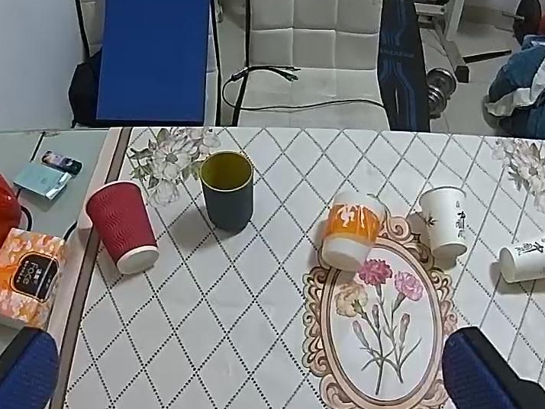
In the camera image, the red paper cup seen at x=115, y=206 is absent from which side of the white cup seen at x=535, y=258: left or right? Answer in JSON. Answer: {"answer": "right"}
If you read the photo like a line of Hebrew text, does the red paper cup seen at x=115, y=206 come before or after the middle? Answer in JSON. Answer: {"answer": "after"}
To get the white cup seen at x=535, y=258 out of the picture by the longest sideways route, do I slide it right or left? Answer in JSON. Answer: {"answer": "left"}
